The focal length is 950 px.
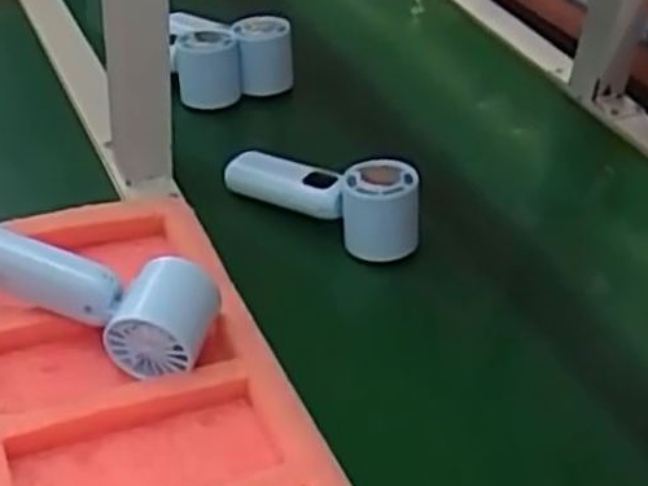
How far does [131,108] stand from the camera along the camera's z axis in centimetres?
120.9

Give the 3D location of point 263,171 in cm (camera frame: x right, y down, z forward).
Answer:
(-4.6, -5.4, 72.6)

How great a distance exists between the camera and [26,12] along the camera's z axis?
3.212ft

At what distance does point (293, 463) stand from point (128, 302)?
0.13 meters

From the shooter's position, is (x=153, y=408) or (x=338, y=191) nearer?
(x=153, y=408)

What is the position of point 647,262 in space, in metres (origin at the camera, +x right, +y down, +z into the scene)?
(0.301, 0.019, 0.898)

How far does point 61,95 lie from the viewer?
87.9cm

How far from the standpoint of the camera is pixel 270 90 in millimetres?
877

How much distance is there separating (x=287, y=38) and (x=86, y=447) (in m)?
0.46

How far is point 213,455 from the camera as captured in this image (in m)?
0.50

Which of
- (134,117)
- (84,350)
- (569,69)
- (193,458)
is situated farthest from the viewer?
(134,117)

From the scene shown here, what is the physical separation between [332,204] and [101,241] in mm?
170

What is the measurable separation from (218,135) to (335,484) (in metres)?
0.42

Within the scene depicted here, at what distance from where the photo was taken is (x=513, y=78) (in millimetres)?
1072

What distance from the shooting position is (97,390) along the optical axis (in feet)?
1.72

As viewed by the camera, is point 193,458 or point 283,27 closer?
point 193,458

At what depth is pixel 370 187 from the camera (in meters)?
0.67

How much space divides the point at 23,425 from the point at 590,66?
2.066ft

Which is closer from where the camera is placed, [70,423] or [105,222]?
[70,423]

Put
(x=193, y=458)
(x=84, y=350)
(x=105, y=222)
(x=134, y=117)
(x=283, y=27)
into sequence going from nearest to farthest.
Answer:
(x=193, y=458) → (x=84, y=350) → (x=105, y=222) → (x=283, y=27) → (x=134, y=117)

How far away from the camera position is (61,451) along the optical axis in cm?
50.2

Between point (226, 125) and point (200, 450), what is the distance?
392 mm

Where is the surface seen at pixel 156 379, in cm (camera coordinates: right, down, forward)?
(-9.6, 7.7, 53.4)
